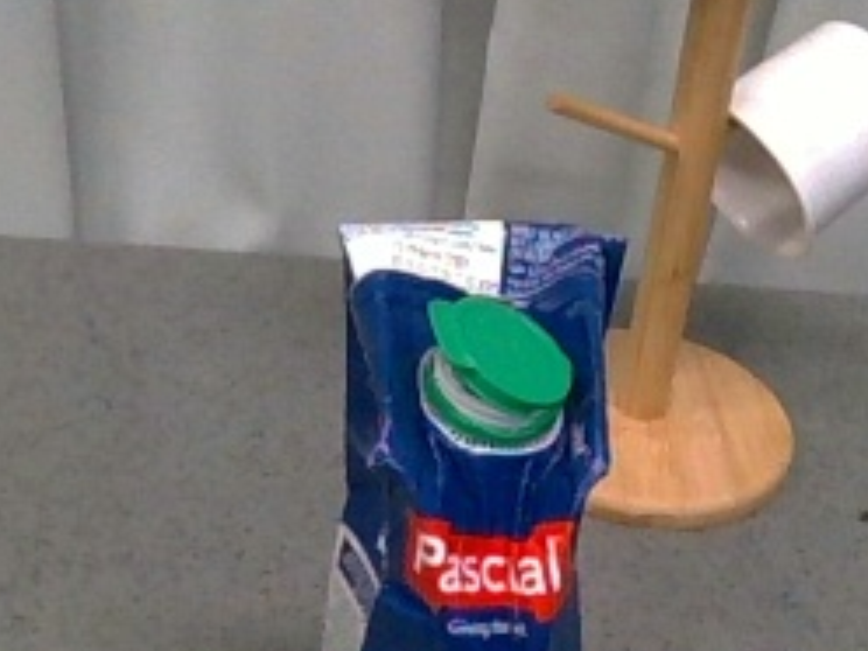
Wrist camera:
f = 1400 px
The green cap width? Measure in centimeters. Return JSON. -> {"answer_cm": 3.0}
